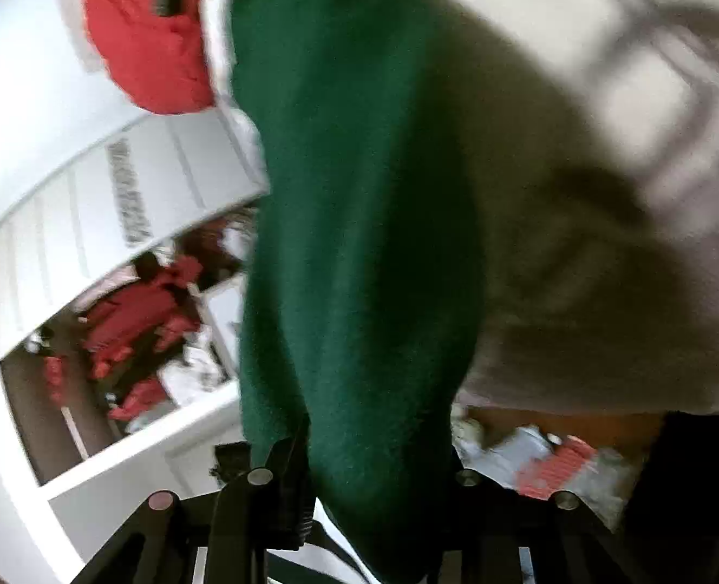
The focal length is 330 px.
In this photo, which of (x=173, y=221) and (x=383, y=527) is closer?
(x=383, y=527)

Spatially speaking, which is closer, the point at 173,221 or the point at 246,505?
the point at 246,505

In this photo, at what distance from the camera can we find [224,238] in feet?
5.224

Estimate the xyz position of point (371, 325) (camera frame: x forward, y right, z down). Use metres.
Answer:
(0.079, 0.003, 0.008)

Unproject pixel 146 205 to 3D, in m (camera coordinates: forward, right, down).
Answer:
(1.367, -1.039, -0.452)

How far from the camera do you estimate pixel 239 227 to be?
1612mm

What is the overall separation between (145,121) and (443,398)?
202.4 centimetres

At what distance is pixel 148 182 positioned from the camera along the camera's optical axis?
4.494 ft

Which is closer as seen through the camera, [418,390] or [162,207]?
[418,390]

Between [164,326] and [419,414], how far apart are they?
1731 millimetres

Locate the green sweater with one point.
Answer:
(359, 231)

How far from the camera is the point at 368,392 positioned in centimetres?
7.5

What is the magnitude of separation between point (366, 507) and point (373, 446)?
17 mm

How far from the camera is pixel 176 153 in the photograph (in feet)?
4.641

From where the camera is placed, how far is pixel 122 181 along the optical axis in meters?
1.333

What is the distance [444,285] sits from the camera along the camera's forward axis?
0.081 m

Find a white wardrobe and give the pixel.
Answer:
[94,220]

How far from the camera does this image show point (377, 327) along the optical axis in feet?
0.257

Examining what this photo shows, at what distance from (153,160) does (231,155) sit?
1.400ft
